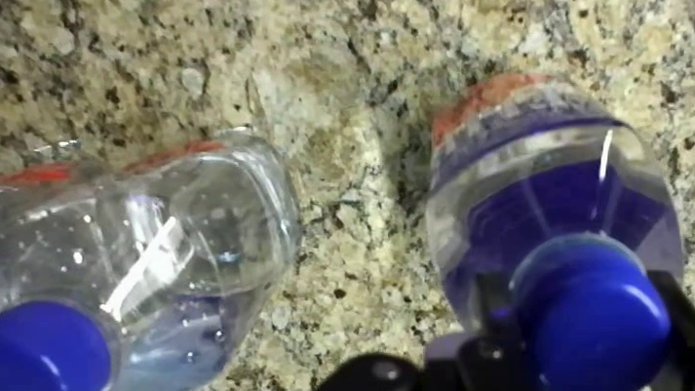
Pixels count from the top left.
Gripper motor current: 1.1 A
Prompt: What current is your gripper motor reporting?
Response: 1.1 A

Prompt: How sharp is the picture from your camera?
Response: Rather soft and grainy.

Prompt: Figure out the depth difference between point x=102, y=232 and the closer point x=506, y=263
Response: 2.8 centimetres

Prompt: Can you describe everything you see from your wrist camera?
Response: I see two clear plastic bottles with blue caps on a speckled tan, black and grey stone surface. The bottle on the right shows purple, and its cap is between my dark gripper fingers. The one on the left looks mostly clear, with a little bluish tint and some droplets inside.

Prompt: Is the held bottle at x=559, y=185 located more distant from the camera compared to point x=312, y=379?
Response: nope

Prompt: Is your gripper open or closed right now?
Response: It looks partly closed, with its fingers around a blue cap.

